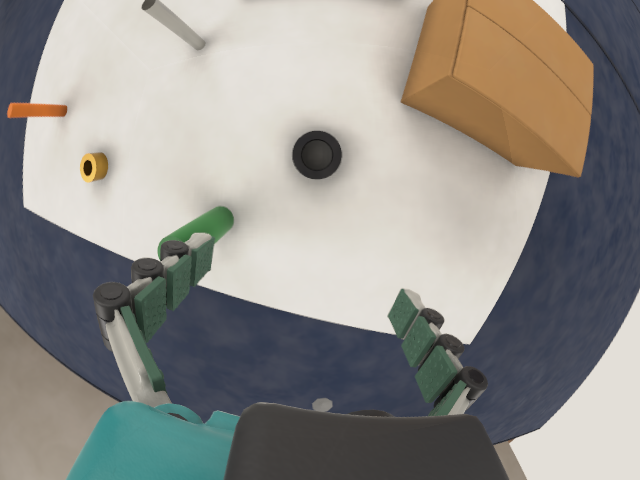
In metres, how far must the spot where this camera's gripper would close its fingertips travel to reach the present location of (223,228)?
0.093

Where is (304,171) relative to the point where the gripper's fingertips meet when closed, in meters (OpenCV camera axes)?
(-0.004, -0.079, 0.049)

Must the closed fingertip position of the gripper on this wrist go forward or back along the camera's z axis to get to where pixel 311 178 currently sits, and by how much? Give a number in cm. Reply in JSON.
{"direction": "forward", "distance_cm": 5.1}

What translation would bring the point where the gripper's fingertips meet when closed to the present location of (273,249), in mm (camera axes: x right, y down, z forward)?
(-36, -15, 87)

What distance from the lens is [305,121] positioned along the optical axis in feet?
0.649

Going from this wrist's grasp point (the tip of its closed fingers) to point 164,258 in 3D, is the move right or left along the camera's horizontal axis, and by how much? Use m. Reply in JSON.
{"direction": "left", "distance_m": 0.066}

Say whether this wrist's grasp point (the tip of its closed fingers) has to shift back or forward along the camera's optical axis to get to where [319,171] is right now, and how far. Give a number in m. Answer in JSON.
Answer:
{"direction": "forward", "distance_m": 0.049}

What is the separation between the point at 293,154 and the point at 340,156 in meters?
0.038

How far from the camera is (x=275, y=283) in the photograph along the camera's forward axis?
0.247m

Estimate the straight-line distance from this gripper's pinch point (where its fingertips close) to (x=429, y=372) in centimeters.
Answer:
8.6

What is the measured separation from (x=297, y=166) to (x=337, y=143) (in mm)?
37

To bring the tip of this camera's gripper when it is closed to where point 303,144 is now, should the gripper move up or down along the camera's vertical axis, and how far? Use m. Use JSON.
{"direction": "up", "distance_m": 0.100}

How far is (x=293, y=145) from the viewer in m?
0.204

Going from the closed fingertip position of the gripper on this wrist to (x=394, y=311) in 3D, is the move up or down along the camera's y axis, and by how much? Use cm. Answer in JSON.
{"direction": "down", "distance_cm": 2.1}

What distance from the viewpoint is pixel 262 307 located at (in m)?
0.259

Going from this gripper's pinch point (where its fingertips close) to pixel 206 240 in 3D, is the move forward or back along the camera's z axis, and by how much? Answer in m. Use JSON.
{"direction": "back", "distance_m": 0.019}

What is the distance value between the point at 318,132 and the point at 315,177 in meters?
0.037

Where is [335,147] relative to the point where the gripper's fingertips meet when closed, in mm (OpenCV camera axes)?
(20, -98, 43)

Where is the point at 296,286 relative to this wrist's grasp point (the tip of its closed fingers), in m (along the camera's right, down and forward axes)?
(-0.015, 0.022, 0.101)

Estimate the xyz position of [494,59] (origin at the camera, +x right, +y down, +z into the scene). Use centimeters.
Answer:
(10.6, -11.0, 9.9)
